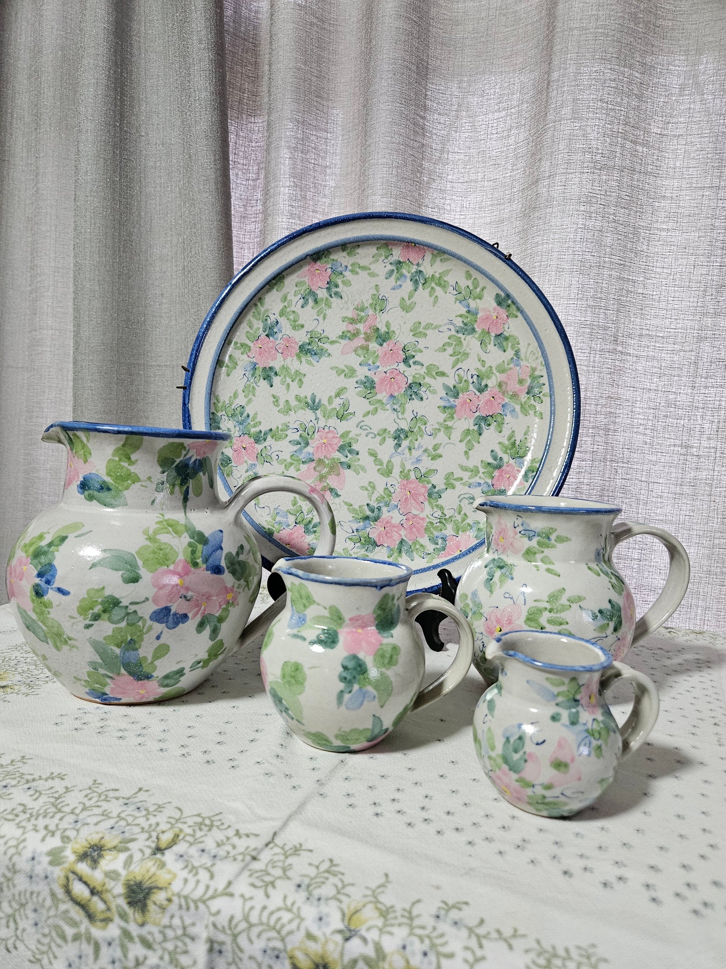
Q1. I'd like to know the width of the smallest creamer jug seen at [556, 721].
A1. Roughly 10.0 cm.

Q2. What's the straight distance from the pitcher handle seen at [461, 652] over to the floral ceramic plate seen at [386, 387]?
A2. Roughly 28.3 cm.

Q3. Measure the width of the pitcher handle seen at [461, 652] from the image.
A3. Roughly 4.4 cm.

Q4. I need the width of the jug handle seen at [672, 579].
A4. Roughly 6.1 cm.

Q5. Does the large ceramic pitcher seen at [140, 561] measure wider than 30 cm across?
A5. No.

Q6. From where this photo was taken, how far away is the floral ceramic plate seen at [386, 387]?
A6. Roughly 79.5 cm.

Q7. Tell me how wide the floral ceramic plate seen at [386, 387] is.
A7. Roughly 33.9 cm.

